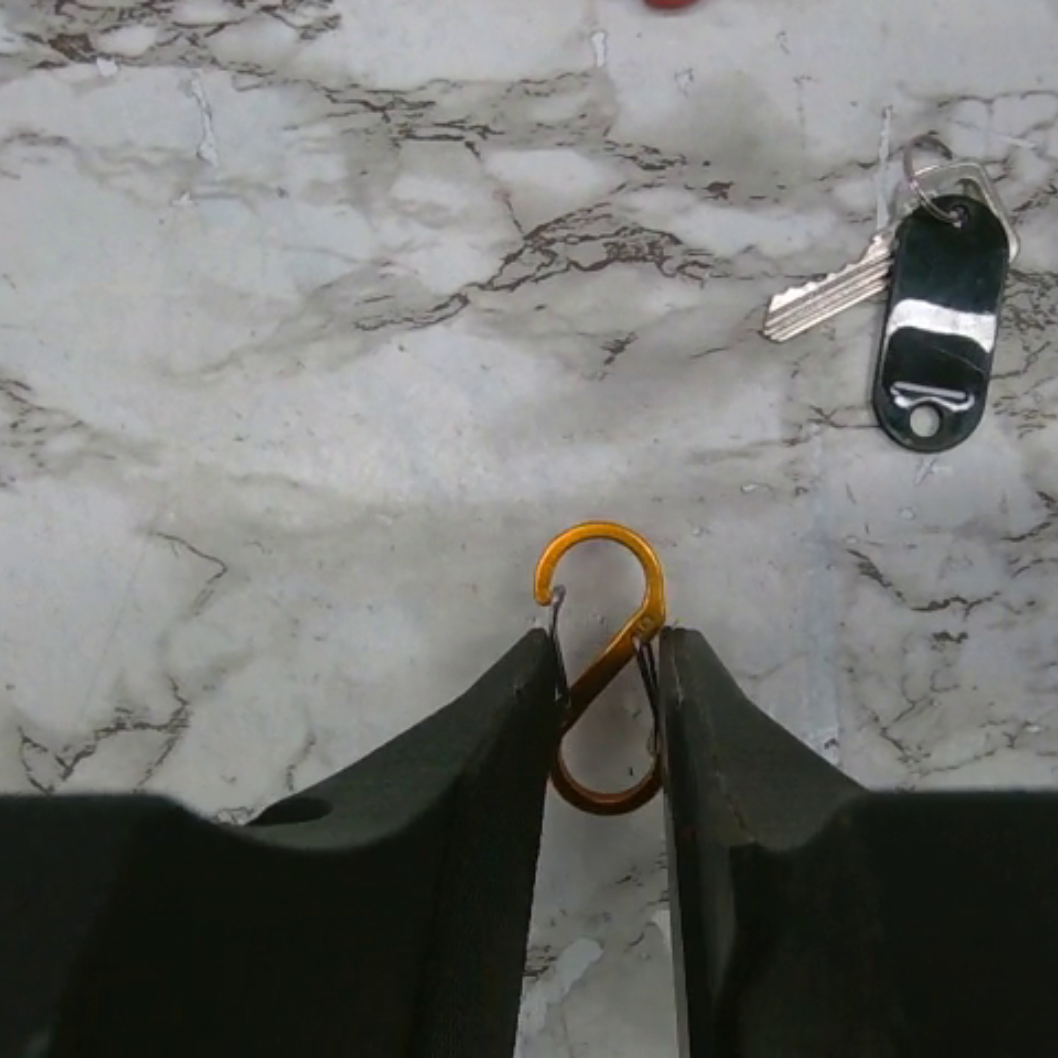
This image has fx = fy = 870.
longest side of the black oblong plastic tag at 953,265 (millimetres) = 49
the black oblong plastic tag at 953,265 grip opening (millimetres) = 21
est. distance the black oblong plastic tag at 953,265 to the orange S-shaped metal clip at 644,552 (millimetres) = 80
